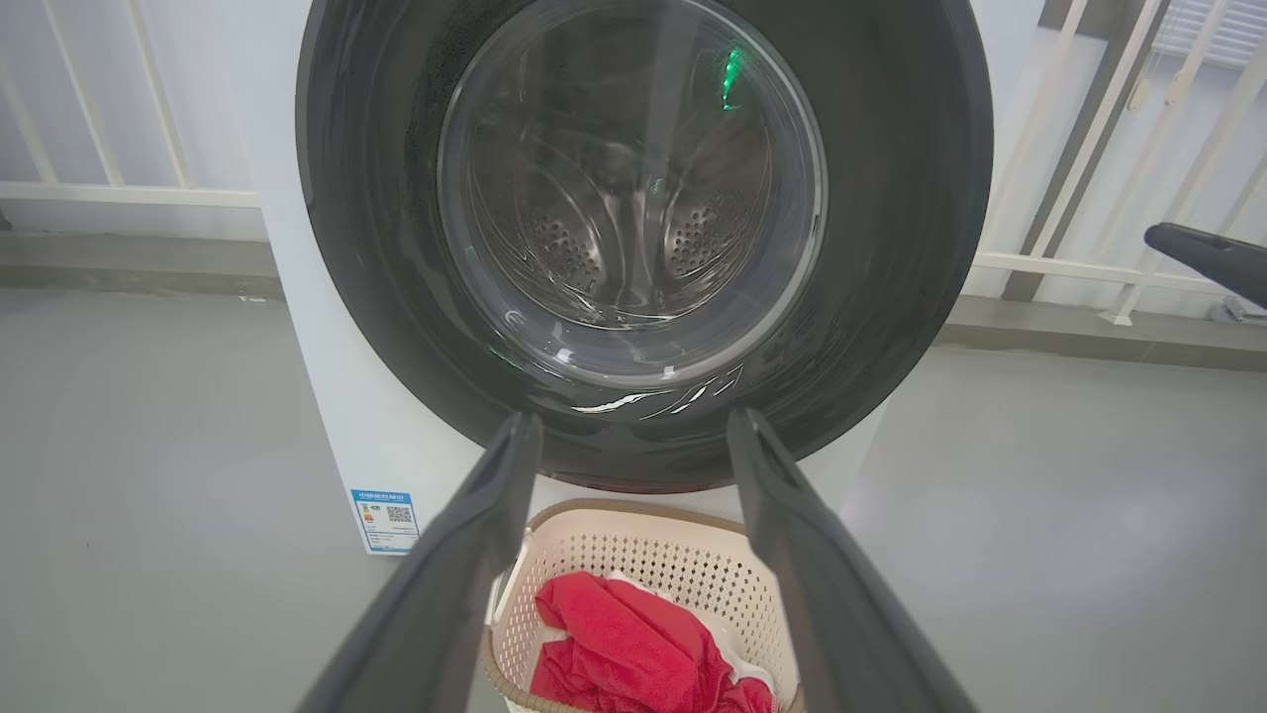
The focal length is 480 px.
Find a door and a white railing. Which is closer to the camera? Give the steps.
Door: at (890, 249), depth ≈ 36.4 cm
White railing: at (1089, 267), depth ≈ 138.8 cm
Depths: 36.4 < 138.8
Closer to the camera: door
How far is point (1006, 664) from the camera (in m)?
0.546
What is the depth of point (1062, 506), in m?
0.794
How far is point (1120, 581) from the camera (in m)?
0.660
